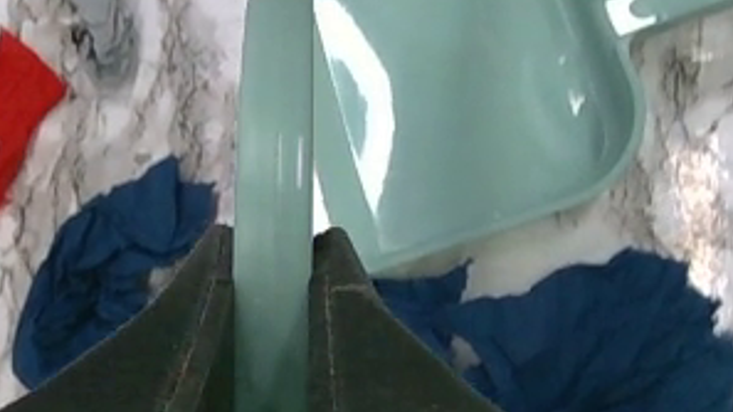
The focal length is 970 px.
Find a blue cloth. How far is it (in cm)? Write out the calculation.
Location: (146, 225)
Edges: (13, 356), (186, 183)
Size in the image = sqrt((186 - 13)^2 + (356 - 183)^2) = 245 px
True size ≈ 9.2 cm
Distance = focal length * true size / size in the image = 970 * 9.2 / 245 = 36.4 cm
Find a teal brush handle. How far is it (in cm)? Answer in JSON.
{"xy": [272, 257], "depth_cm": 12.5}
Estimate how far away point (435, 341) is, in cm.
33.2
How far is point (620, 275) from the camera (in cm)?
35.8
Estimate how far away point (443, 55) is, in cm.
39.8
